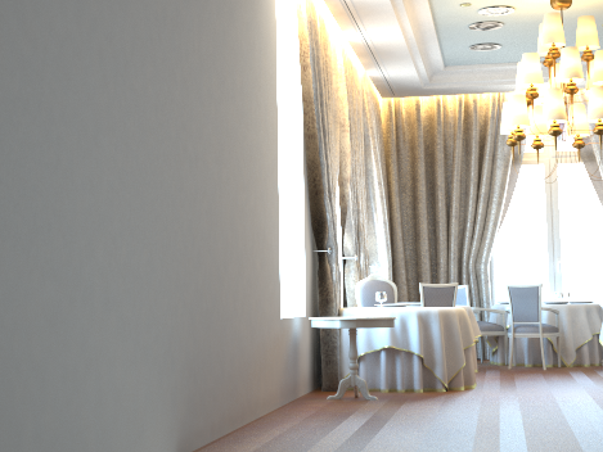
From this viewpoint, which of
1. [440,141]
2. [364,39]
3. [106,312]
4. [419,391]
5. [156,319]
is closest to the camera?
[106,312]

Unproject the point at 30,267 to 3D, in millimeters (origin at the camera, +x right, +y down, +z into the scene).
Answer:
(-1135, 176, 4721)

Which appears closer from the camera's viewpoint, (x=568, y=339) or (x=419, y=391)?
(x=419, y=391)

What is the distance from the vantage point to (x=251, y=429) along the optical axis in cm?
841

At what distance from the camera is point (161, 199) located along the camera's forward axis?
6639 millimetres

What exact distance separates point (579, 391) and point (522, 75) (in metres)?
3.40

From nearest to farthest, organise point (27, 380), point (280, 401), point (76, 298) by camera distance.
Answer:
point (27, 380)
point (76, 298)
point (280, 401)

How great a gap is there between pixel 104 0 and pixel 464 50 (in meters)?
10.7

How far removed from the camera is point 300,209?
1167cm

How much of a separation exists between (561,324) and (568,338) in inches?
8.6

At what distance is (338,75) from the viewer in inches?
547

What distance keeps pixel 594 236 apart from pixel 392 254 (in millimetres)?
7806

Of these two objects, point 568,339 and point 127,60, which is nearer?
point 127,60

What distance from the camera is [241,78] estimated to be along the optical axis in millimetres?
8866

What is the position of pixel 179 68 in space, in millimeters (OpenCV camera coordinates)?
(-767, -989, 7089)

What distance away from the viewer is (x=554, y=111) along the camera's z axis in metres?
12.1

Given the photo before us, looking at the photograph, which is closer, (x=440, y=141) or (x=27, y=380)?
(x=27, y=380)

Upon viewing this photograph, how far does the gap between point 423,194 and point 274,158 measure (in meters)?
7.93

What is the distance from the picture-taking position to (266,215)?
9.74 m

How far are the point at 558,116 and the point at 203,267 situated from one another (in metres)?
5.78

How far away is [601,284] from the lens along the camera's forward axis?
78.8ft

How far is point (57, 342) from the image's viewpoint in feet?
16.4

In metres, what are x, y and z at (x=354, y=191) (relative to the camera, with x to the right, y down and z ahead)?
(0.66, -0.43, 14.41)
